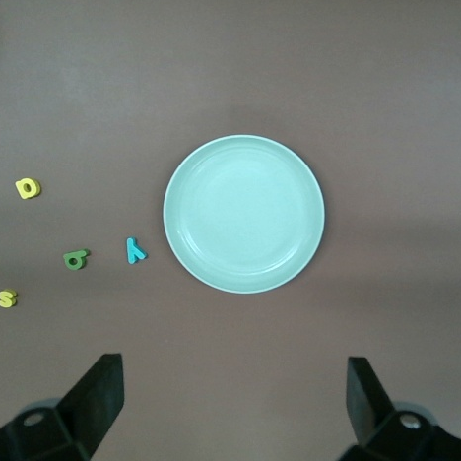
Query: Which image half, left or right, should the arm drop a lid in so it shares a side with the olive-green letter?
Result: left
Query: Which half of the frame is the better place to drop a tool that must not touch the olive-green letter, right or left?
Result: right
